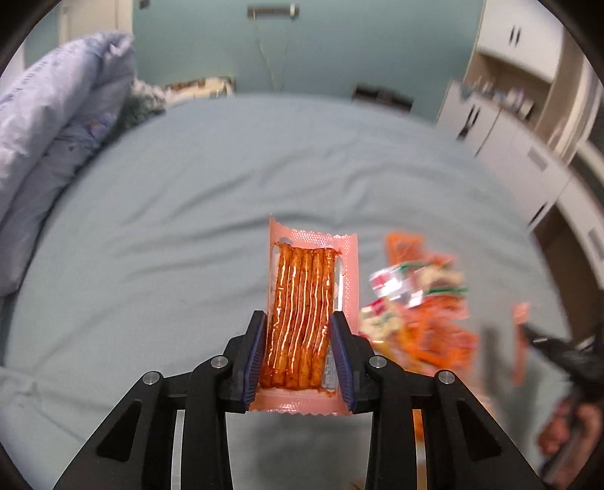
<question>The point at (185, 391) and the point at (444, 261): which is further from the camera?
a: the point at (444, 261)
b: the point at (185, 391)</question>
<answer>a</answer>
<question>Determine whether the point at (424, 230) is located at a distance greater than 0.22 metres from the camera.
a: No
b: Yes</question>
<answer>b</answer>
<question>In terms of depth, which comes first from the camera: the point at (406, 268) or the point at (330, 198)?
a: the point at (406, 268)
b: the point at (330, 198)</question>
<answer>a</answer>
<question>Let me know the depth of the point at (141, 218).
a: 0.302 metres
b: 0.486 metres
c: 0.781 metres
d: 1.255 metres</question>
<answer>a</answer>
